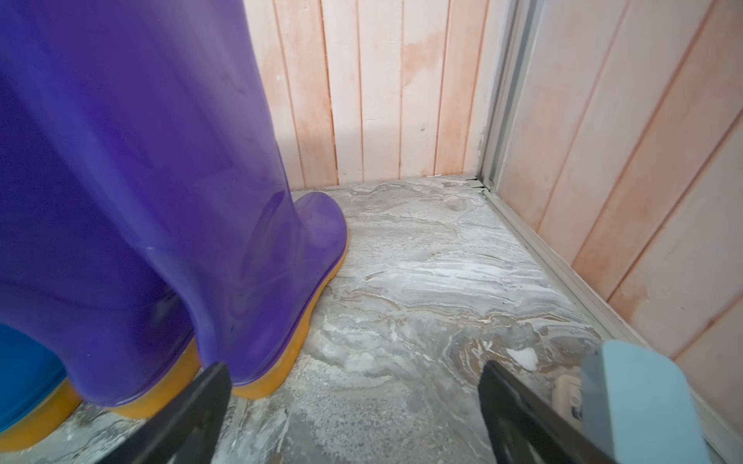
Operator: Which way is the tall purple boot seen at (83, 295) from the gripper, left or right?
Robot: Left.
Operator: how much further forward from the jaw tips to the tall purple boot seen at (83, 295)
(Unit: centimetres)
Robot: ~5.3 cm.
